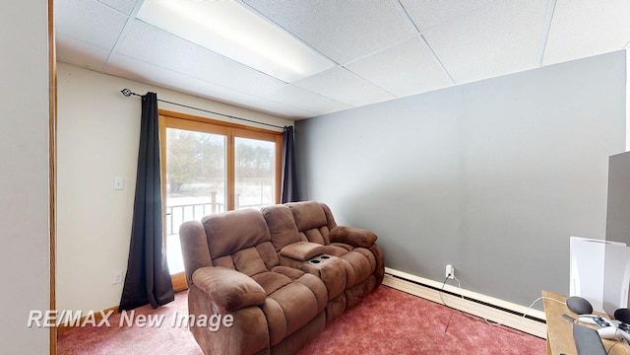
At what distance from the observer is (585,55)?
1.75 meters

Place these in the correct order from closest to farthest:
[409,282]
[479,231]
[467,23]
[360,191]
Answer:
[467,23]
[479,231]
[409,282]
[360,191]

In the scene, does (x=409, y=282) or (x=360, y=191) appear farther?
(x=360, y=191)

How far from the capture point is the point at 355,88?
246 cm

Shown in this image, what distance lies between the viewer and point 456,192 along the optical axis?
239 centimetres

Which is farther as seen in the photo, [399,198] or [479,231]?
[399,198]

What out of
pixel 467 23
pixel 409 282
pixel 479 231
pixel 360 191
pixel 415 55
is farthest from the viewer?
pixel 360 191

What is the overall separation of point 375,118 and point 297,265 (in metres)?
2.07

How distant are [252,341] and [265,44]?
1.99 metres

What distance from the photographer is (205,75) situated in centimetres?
215

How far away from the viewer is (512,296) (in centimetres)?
208

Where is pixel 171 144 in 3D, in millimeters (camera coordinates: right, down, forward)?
(-1651, -380, 2592)

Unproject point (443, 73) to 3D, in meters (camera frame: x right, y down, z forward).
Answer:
(1.20, -0.97, 2.09)

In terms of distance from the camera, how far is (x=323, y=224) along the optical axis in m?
2.95

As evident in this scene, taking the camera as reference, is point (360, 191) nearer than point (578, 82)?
No

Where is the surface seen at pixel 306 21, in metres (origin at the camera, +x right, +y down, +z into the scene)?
(-0.05, -0.96, 1.39)

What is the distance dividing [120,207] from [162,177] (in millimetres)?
464

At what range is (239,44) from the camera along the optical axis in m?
1.68

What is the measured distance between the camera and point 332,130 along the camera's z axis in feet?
11.4

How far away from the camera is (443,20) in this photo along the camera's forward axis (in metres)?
1.37

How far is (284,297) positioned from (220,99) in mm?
2426

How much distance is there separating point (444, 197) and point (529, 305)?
1.14 m

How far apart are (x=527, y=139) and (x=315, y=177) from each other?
2.57m
